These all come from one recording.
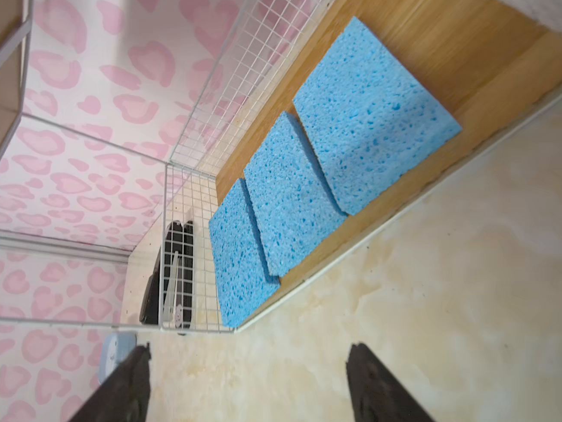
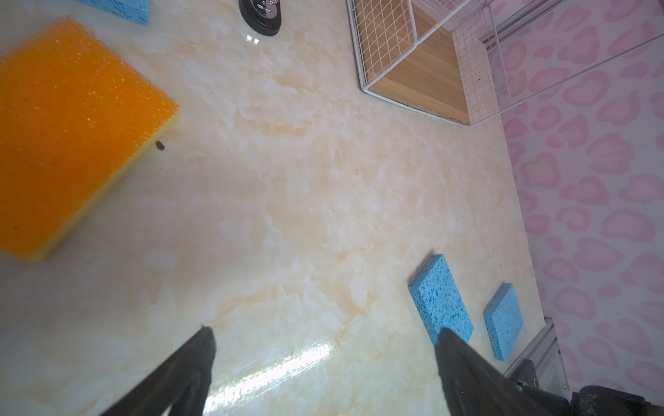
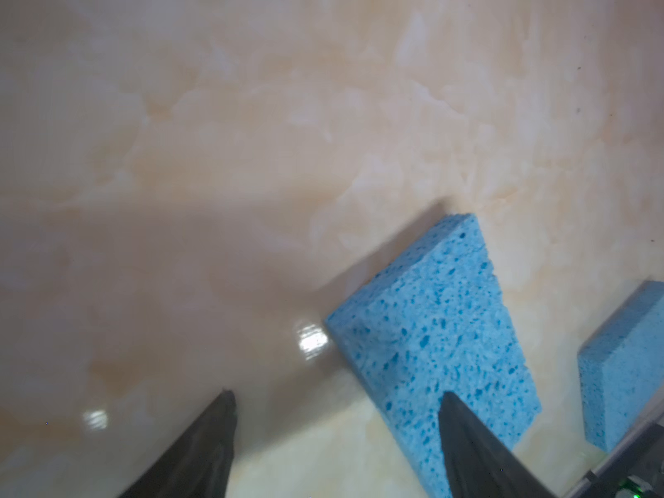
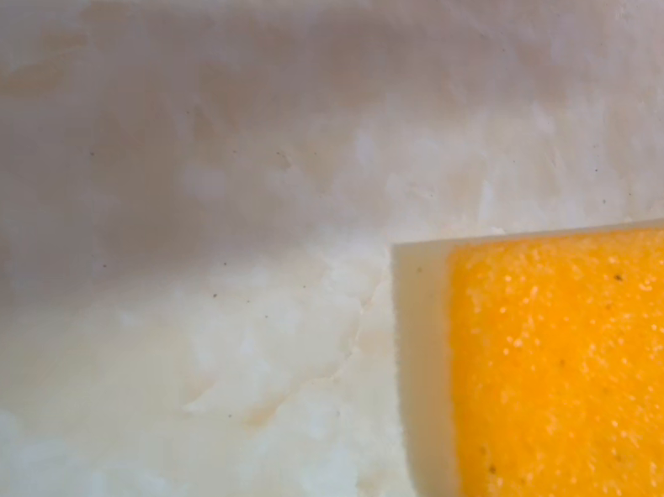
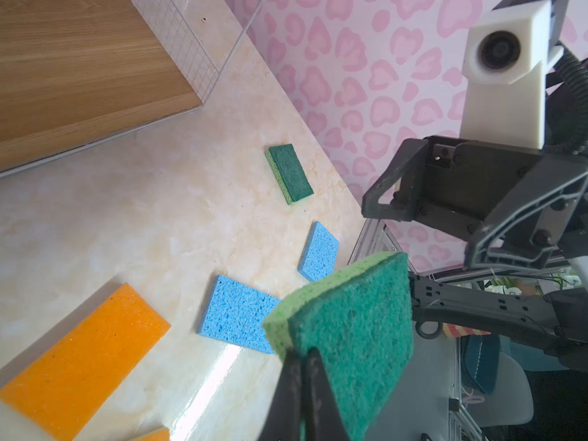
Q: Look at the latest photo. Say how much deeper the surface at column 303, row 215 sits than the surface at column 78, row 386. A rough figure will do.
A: about 30 centimeters
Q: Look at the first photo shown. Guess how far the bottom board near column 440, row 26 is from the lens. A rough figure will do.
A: about 18 centimeters
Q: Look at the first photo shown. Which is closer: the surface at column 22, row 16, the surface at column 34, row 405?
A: the surface at column 22, row 16
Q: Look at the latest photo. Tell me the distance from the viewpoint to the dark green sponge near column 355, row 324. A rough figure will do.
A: about 11 centimeters
